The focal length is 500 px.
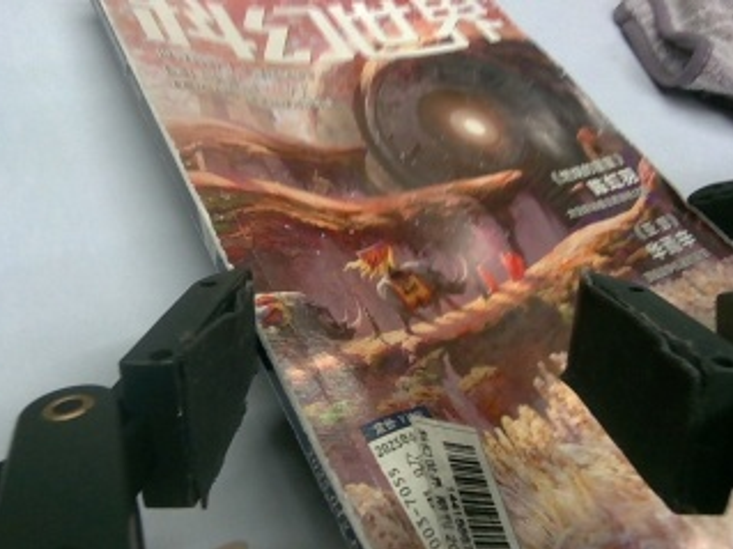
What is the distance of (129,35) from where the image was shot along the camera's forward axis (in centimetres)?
17.2

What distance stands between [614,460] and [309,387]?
69mm

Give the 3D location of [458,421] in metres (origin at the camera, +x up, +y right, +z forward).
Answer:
(-0.031, 0.019, 0.104)

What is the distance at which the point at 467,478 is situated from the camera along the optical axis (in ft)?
0.311

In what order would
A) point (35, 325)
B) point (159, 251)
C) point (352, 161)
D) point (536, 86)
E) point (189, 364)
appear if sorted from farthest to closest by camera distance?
point (536, 86) > point (352, 161) > point (159, 251) > point (35, 325) > point (189, 364)

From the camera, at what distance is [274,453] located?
0.375 feet

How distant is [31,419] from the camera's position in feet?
0.202

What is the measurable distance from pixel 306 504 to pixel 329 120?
12.5 centimetres

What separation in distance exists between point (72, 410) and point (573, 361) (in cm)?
8.6

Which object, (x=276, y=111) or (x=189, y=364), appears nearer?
(x=189, y=364)

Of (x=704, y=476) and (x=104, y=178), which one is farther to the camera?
(x=104, y=178)

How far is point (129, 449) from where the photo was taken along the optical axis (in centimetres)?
6.4

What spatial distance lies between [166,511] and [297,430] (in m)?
0.030

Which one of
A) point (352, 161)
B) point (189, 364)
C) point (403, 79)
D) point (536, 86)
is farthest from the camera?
point (536, 86)

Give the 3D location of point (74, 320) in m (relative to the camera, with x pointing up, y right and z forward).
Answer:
(-0.011, -0.071, 0.121)

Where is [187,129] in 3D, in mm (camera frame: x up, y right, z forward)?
(45, -55, 154)

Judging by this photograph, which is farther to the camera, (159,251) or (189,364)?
(159,251)

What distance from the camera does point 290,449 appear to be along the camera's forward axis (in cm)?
11.3

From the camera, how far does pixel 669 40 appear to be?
0.287 meters

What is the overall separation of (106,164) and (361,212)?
80 mm

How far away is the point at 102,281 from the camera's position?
0.422ft

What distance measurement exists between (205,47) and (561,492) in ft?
0.595

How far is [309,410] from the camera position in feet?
0.334
